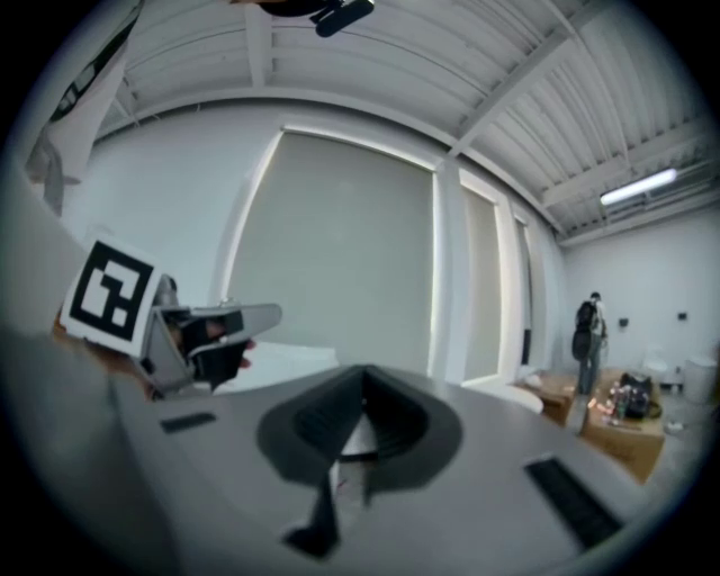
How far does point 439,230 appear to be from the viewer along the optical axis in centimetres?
139.3

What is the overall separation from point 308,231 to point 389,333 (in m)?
0.94

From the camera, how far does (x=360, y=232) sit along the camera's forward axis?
1.24 m

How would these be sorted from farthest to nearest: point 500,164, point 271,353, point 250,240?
point 500,164 > point 250,240 > point 271,353

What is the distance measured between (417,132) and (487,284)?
1.74 meters

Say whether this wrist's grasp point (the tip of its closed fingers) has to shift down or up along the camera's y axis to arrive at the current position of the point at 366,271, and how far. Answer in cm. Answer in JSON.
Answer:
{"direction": "up", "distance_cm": 14.7}

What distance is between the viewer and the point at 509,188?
5.649 feet

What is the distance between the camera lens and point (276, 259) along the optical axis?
3.474 ft

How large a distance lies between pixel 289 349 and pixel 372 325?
1.884ft

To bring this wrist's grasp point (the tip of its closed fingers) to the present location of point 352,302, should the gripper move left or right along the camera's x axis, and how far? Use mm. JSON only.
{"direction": "left", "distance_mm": 72}

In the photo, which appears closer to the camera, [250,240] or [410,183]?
[250,240]

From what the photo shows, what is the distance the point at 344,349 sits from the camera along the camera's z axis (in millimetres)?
1106

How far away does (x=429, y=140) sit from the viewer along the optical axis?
1.38 meters

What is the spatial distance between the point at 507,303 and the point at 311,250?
2058 millimetres

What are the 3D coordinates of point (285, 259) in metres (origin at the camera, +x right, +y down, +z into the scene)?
(-0.534, -0.172, 1.075)

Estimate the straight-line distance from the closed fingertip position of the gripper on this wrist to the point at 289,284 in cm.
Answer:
107.6

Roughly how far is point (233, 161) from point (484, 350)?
269.8cm

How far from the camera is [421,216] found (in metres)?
1.41

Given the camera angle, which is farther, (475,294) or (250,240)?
(475,294)

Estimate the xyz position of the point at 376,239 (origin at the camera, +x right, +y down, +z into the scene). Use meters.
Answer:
(0.093, -0.350, 1.264)

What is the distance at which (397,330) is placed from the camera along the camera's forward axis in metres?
1.22

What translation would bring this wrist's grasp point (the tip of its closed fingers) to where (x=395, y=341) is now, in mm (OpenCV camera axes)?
(239, 368, 1101)

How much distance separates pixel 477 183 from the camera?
1563 mm

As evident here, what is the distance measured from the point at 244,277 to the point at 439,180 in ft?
6.21

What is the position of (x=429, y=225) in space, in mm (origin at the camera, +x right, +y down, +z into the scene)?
(583, -532, 1419)

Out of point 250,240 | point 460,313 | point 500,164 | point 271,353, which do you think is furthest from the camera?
point 500,164
